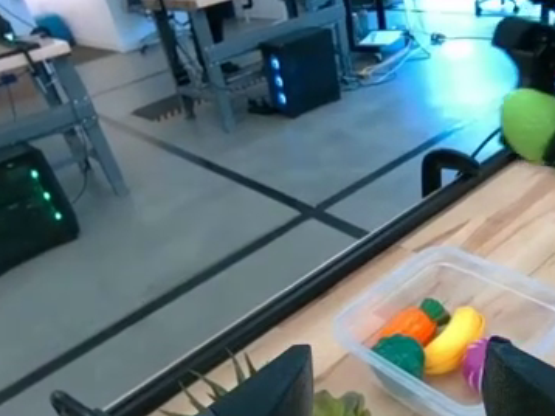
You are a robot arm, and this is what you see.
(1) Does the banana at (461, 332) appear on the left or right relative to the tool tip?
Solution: right
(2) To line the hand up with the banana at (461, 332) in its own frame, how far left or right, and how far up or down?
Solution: right by 3.8 in, then down by 6.2 in
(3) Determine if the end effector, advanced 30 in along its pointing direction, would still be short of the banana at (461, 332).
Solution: no
